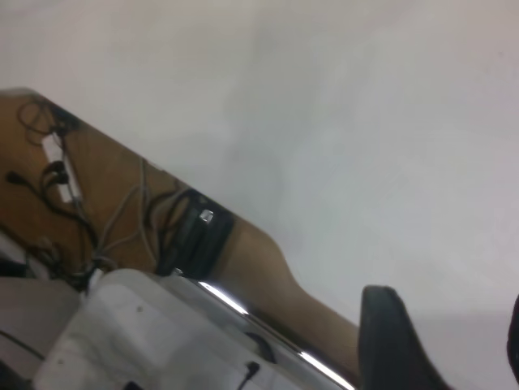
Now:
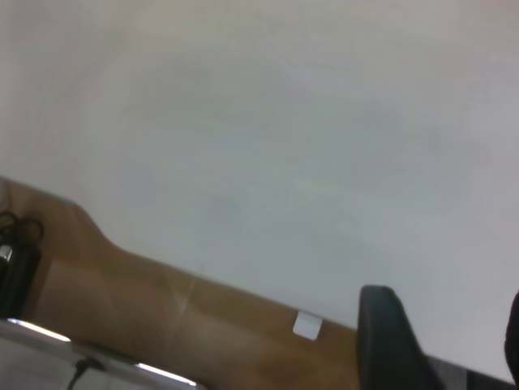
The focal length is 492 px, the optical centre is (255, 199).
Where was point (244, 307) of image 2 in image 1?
hidden
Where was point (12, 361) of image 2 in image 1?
[197, 333]
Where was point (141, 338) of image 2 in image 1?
[309, 322]
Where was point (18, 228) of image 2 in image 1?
hidden
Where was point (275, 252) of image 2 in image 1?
[470, 340]
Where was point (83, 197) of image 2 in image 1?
[278, 236]
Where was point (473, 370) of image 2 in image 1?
out of view
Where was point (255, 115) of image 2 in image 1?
[475, 178]
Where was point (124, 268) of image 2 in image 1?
hidden
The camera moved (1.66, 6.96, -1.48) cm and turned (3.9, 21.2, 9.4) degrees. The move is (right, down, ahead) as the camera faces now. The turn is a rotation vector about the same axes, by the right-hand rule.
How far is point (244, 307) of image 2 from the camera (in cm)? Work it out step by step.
Same point in image 1: hidden, so can't triangulate
Depth by eye ≈ 130.9 cm
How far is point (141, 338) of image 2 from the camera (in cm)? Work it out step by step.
Same point in image 1: (309, 322)
Lens distortion: small
Without the rotation = (309, 322) rotated by (-3.9, -21.2, -9.4) degrees = (147, 366)
Disparity in y = 366 − 338 = 28 px
Pixels from centre = 366 − 199 = 167 px
Depth = (focal length × move down − pixels from centre × move ahead) ÷ disparity = (492 × 6.96 − 167 × (-1.48)) ÷ 28 = (3424.32 − (-247.16)) ÷ 28 = 3671.48 ÷ 28 = 131.1 cm
